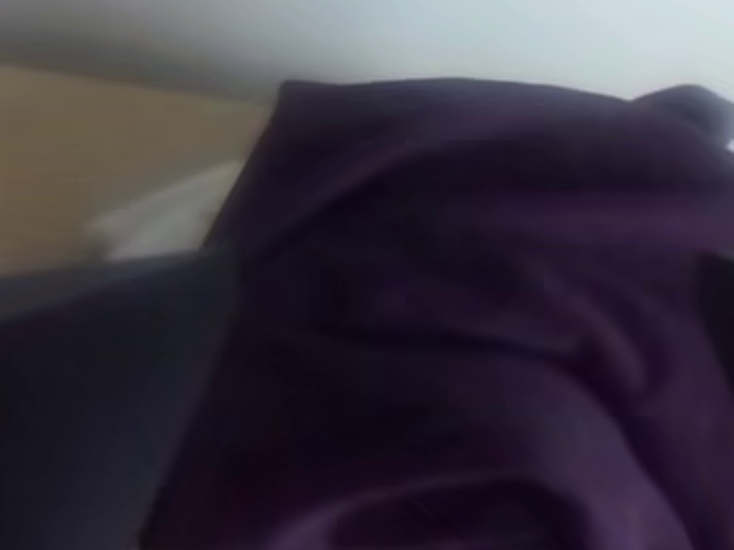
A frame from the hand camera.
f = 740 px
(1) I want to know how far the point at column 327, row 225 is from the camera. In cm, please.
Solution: 17.5
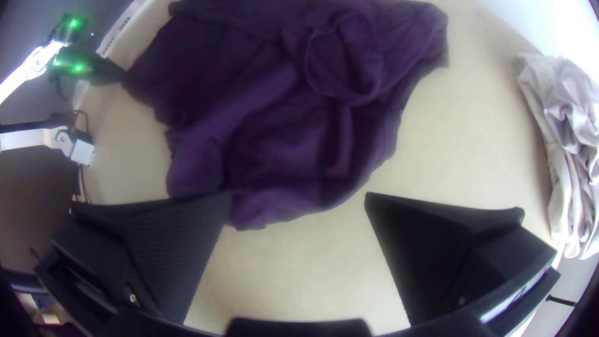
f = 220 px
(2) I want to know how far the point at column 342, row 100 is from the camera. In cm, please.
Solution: 21.0
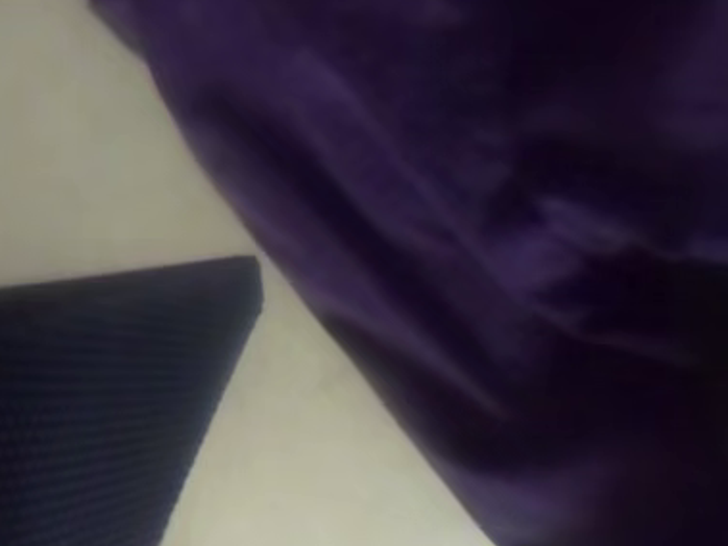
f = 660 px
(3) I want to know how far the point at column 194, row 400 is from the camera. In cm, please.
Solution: 9.7
